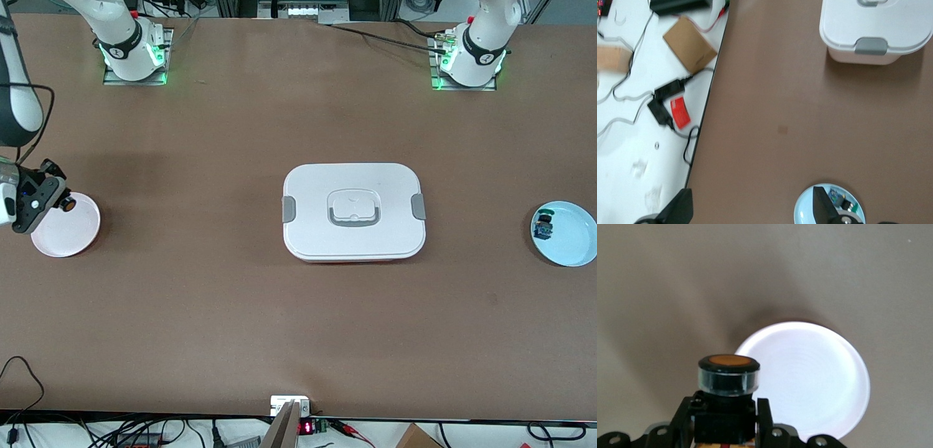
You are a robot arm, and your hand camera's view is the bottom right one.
**Question:** Depth estimate for the switch at (x=727, y=382), please. Use inches. Roughly is fine.
**Answer:** roughly 5 in

**Question:** How far back from the lens is the plate at (x=813, y=386)? Use inches. Roughly is fine.
**Answer:** roughly 14 in

**Question:** Is the switch at (x=727, y=382)'s width bigger than 0.8 in? Return a boolean.
**Answer:** true

